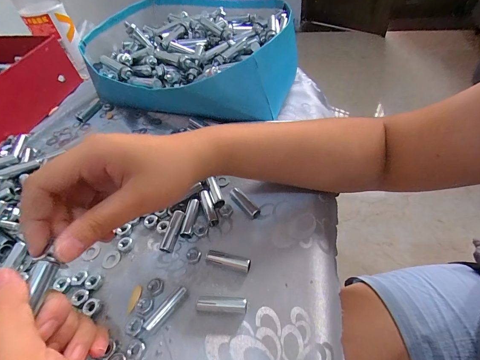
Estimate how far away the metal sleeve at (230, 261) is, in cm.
23.4
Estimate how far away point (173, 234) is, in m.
0.250
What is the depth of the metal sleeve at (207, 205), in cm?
26.8
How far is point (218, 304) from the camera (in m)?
0.206
